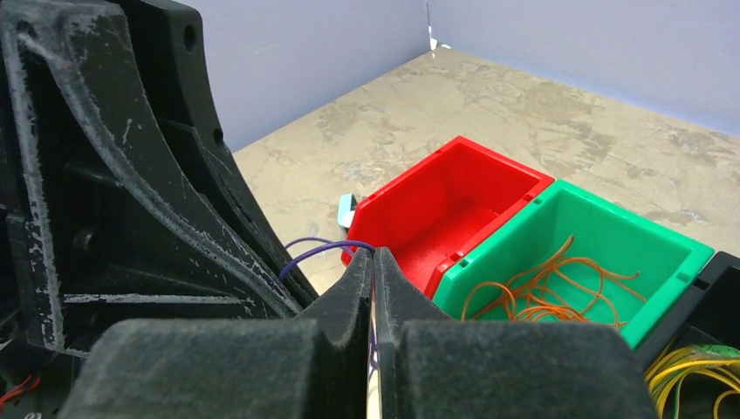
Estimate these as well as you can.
**Measure how far the point at [579, 74] and the point at [178, 99] are from each other. Measure in inches. Just the number.**
23.8

**closer to camera: the point at [264, 74] or the point at [589, 45]?**
point at [589, 45]

**is the point at [692, 209] closer than 30 inches to the camera**
Yes

**Given the point at [178, 99] and the point at [671, 144], return the one closer to the camera.**
point at [178, 99]

